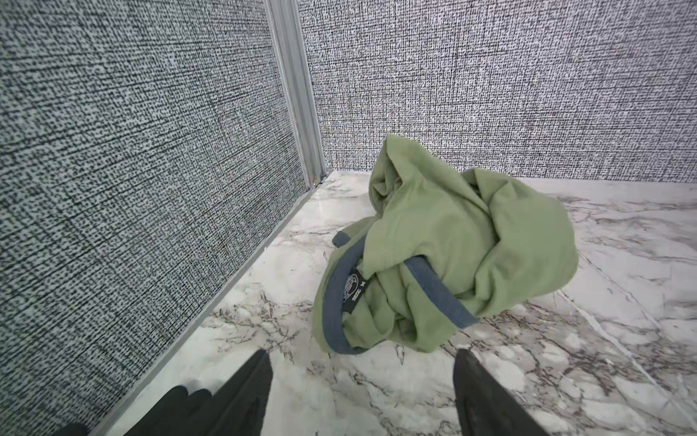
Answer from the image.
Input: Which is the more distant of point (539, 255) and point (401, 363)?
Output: point (401, 363)
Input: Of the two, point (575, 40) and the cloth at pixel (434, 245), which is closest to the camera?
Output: cloth at pixel (434, 245)
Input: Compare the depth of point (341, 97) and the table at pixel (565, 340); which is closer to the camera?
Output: table at pixel (565, 340)
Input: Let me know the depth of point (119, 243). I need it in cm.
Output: 24.4
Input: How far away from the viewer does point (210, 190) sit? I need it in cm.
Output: 33.6
